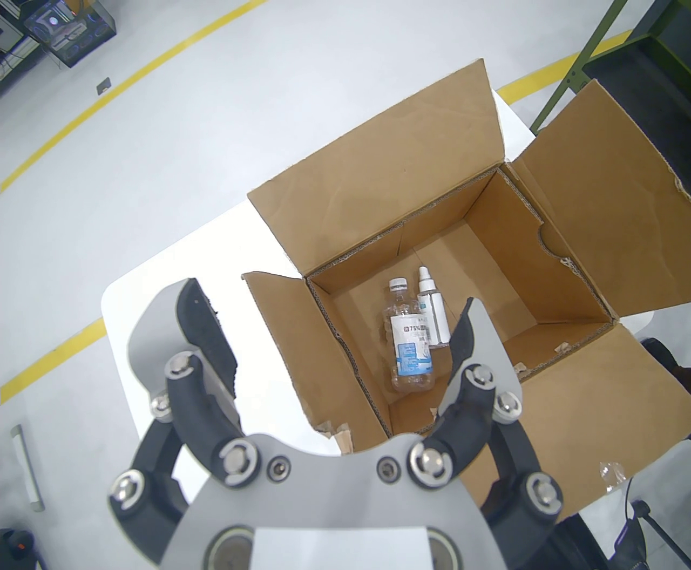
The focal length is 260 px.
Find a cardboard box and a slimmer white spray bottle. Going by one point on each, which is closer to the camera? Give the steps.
Cardboard box: at (564, 238), depth ~ 29.2 cm
Slimmer white spray bottle: at (430, 299), depth ~ 42.8 cm
Compare the depths: 29.2 < 42.8
Closer: cardboard box
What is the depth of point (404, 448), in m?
0.062
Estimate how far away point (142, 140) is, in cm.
144.2
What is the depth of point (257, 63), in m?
1.410
